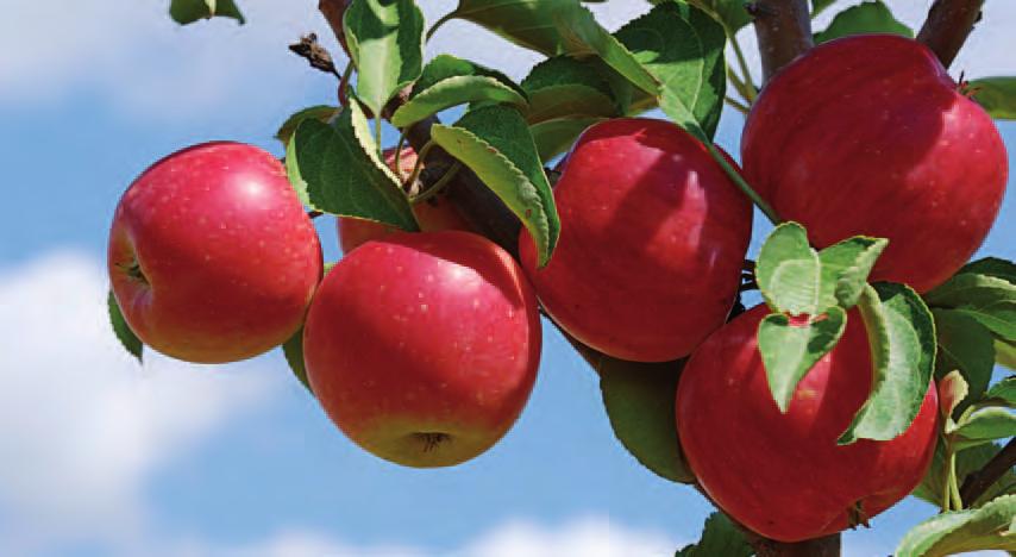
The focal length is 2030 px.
Q1. Can you tell how far the ripe red apple at pixel (797,440) is from the camera? Answer in a sentence.
A1. I'd estimate 23.8in.

Q2. Determine the distance from the apple at pixel (879,156) to the leaf stem at pixel (744,185). Tell me briefly.
A2. Just about 1.7in.

Q3. Say the depth of the leaf stem at pixel (744,185). Answer in a sentence.
A3. Its depth is about 24.4in.

Q4. what depth is the apple at pixel (879,156) at
Tell me briefly.
A4. Roughly 23.9in from the viewpoint.

Q5. Give me the range from the camera to the point at (873,168). Answer in a sentence.
A5. That's 23.9in.

Q6. From this vantage point, how far off is the green leaf at pixel (506,167)? Answer in a sentence.
A6. The depth is 23.4in.

Q7. What's the depth to the point at (331,348)? Tell me briefly.
A7. Roughly 24.7in from the viewpoint.

